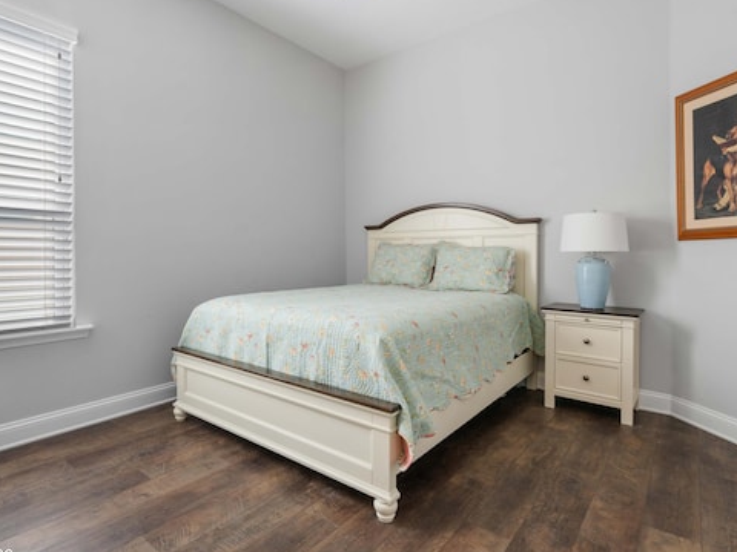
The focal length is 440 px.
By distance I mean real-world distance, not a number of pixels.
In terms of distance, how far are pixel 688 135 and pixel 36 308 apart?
383cm

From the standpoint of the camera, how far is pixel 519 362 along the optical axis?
301 centimetres

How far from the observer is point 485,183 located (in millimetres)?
3538

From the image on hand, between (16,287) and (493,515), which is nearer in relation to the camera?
(493,515)

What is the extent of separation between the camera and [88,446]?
7.11 feet

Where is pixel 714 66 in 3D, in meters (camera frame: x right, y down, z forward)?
(1.92, -1.18, 2.55)

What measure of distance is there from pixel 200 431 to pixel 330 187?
254cm

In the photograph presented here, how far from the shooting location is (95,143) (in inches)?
93.8

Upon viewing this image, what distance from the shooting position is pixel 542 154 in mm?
3269

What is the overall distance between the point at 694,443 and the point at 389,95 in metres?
3.36

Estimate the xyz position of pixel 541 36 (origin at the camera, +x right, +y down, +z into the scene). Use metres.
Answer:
(1.26, -1.77, 3.23)

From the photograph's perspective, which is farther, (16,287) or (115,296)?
(115,296)

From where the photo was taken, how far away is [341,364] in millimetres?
1826

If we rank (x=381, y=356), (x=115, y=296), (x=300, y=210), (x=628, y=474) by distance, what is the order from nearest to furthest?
(x=381, y=356) → (x=628, y=474) → (x=115, y=296) → (x=300, y=210)

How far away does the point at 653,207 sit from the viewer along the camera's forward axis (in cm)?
288

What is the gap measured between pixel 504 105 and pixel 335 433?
280 centimetres

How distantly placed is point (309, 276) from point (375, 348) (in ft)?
7.60

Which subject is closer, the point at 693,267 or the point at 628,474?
the point at 628,474

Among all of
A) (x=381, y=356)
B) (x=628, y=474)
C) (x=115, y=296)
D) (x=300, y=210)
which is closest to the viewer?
(x=381, y=356)

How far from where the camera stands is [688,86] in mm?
2688

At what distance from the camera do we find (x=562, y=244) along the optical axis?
9.22 ft

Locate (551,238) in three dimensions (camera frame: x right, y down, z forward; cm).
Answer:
(131, -28, 326)

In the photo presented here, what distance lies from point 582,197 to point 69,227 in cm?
327
